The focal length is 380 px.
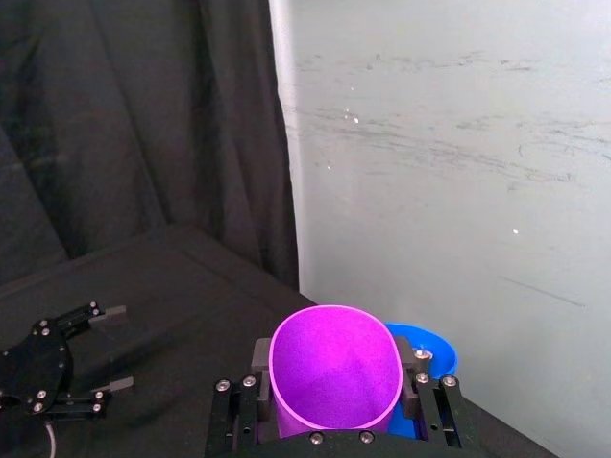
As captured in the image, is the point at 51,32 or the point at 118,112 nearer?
the point at 51,32

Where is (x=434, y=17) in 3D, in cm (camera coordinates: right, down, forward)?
(18.9, -31.0, 55.0)

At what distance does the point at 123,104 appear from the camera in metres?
0.683

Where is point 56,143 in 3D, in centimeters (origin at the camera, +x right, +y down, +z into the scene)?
(-43.0, -14.8, 64.5)

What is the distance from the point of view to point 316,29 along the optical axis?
0.721 m

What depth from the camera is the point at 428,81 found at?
593mm

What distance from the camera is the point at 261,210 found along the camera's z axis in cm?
91.1

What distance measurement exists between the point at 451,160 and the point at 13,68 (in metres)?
0.703

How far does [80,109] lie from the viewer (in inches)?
25.52

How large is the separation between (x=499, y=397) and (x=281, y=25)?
858 millimetres

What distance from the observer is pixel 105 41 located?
2.075ft

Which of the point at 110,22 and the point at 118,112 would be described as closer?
the point at 110,22

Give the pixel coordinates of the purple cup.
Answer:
(333, 368)

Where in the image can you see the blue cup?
[425, 348]

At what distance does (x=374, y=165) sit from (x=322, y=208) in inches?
8.29

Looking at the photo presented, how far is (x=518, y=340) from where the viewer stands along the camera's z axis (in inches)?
25.55

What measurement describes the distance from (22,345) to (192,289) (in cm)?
28.3

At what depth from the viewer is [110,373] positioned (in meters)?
0.455

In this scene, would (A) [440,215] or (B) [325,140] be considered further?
(B) [325,140]
